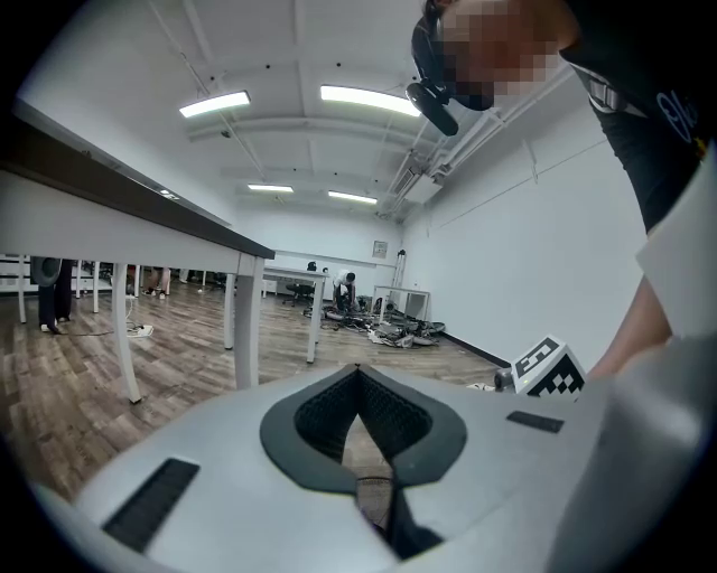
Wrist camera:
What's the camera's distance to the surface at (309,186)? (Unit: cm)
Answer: I'd estimate 410.8 centimetres.
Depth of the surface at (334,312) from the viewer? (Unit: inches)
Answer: Roughly 118.8 inches.
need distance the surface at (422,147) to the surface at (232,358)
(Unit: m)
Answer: Looks like 4.011 metres.
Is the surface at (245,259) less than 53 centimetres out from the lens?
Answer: yes
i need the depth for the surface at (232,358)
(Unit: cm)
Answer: The depth is 105.6 centimetres.
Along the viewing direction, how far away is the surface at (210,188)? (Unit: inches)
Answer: About 127.1 inches.
